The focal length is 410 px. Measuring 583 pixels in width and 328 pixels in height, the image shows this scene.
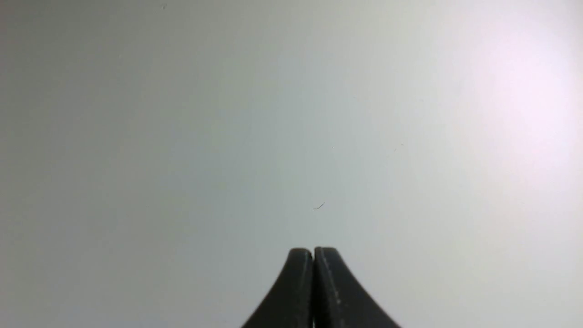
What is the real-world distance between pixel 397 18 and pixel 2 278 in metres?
0.395

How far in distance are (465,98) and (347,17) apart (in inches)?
5.14

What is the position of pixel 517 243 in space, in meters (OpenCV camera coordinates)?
(0.182, 0.060, 0.348)

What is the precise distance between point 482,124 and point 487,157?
3.0cm

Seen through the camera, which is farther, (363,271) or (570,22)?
(570,22)

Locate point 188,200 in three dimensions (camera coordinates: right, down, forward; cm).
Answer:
(-9.1, 2.4, 33.7)

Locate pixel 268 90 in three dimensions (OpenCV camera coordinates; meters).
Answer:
(-0.027, -0.070, 0.357)

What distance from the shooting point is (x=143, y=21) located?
36.3cm

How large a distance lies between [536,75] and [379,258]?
230 mm

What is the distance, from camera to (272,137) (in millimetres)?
347

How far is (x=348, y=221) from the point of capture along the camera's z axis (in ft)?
1.108

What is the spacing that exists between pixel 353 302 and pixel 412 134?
29.9 centimetres

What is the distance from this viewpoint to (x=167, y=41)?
0.359 metres

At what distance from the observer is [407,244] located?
1.110ft

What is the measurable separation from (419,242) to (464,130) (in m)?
0.110

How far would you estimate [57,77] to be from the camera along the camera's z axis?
0.353 m

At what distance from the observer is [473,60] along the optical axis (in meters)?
0.386

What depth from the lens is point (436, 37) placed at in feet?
1.273

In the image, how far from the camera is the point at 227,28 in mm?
368
